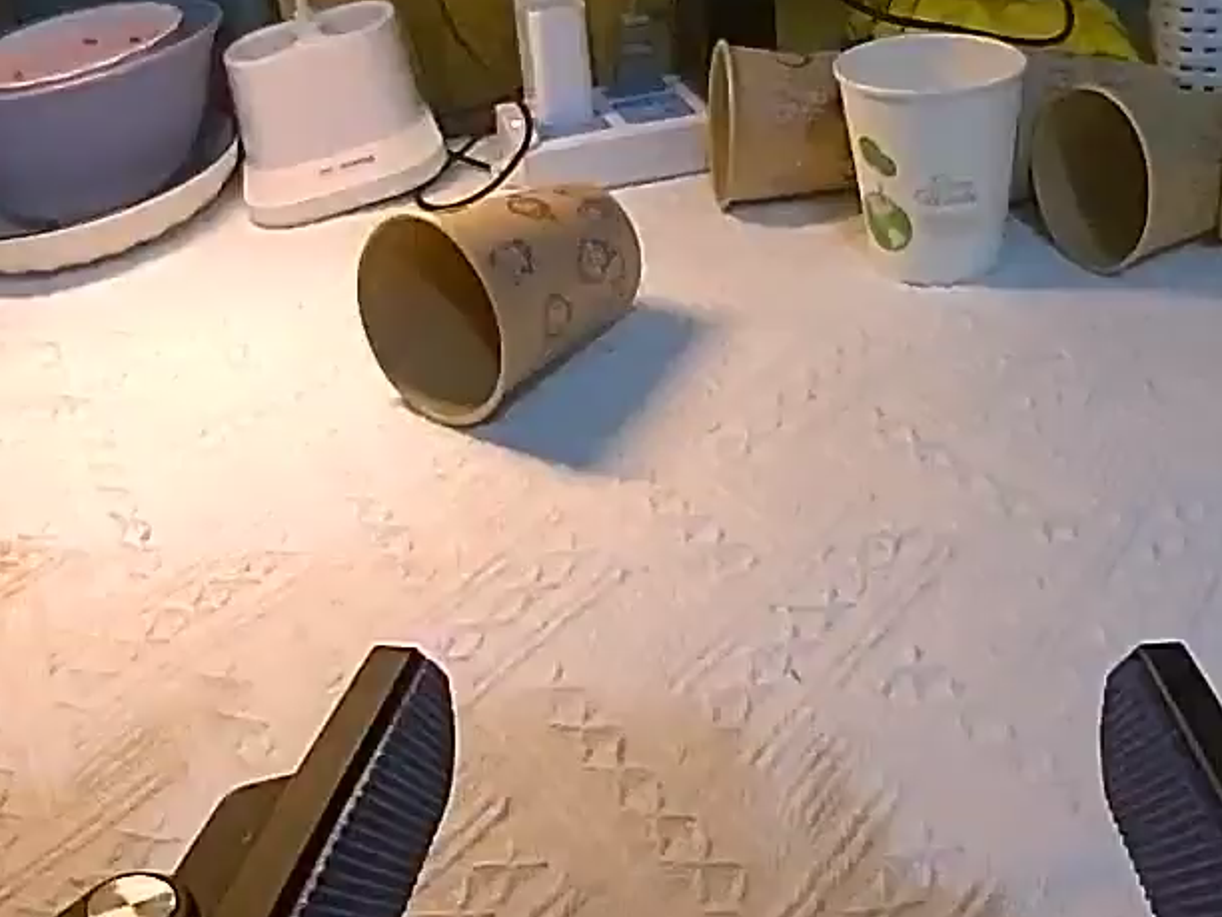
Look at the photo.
> If you convert top-origin pixel y to y-up coordinates using y' = height - y, which has the larger y', the brown paper cup at (532, 298) or the white paper cup at (931, 98)?
(A) the white paper cup
(B) the brown paper cup
A
> One statement says the purple bowl at (76, 144) is right of the image centre; another says it is left. Which should be rejected, the first or the second?
(A) the second
(B) the first
B
> Is it wrong to say the white paper cup at (931, 98) isn't to the left of the brown paper cup at (532, 298)?
(A) no
(B) yes
A
> If a divider is placed between the white paper cup at (931, 98) and the brown paper cup at (532, 298), on which side of it in the image does the brown paper cup at (532, 298) end up, left or right?
(A) left
(B) right
A
> Tearing strips off a print of this image starting at its bottom, which of the brown paper cup at (532, 298) or the white paper cup at (931, 98) is torn away first?
(A) the white paper cup
(B) the brown paper cup
B
